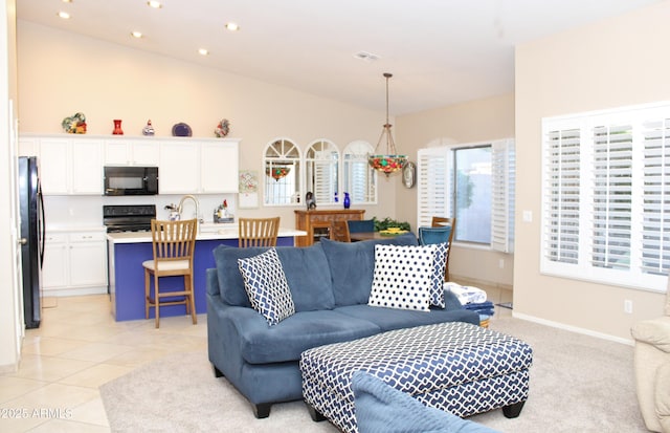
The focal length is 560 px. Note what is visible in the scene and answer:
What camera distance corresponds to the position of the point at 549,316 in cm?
570

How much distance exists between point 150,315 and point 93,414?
2693 mm

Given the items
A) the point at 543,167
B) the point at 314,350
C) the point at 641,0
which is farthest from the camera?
the point at 543,167

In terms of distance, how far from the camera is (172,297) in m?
6.20

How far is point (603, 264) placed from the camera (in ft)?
16.9

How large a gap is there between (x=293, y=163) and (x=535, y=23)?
4917mm

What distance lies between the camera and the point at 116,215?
8.16 metres

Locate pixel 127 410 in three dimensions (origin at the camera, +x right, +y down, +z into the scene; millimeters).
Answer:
(-1311, 1222, 3562)

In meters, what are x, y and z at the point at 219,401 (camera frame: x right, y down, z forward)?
(-0.76, 1.21, 3.71)

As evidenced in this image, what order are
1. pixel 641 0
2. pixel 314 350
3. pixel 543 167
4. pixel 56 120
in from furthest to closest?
pixel 56 120 > pixel 543 167 > pixel 641 0 > pixel 314 350

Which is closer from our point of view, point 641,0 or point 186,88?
point 641,0

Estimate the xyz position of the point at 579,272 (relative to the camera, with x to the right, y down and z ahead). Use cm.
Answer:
(232, 53, 537)

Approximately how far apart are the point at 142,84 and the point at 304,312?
18.7ft

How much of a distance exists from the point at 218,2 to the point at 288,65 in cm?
212

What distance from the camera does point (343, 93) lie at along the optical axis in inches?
360

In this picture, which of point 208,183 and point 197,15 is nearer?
point 197,15

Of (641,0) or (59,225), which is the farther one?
(59,225)

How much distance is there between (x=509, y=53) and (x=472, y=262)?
327 centimetres

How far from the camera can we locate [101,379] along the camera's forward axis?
417cm

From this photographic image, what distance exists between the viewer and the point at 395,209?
10.1 metres

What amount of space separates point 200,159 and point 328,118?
2415 mm

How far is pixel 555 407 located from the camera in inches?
140

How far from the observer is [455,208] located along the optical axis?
875cm
